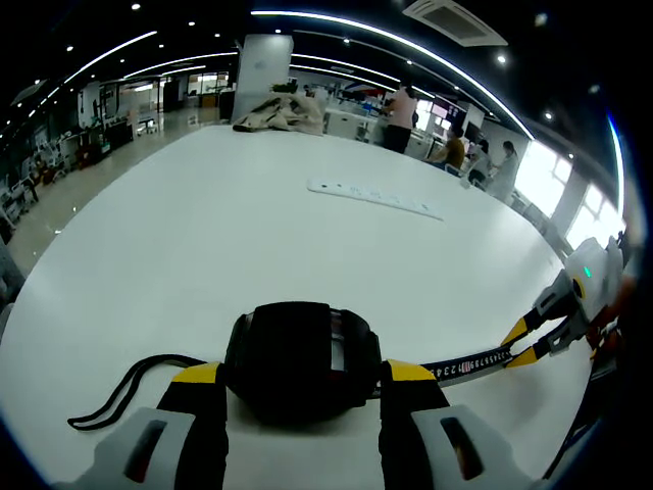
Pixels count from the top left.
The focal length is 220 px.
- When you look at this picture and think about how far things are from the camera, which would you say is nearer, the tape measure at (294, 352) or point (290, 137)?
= tape measure at (294, 352)
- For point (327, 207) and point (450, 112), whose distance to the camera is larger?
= point (450, 112)
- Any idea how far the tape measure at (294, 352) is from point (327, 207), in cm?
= 28.4
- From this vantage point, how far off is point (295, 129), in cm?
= 75.4
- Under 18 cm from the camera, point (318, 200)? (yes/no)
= No.
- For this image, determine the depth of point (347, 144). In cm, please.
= 74.2
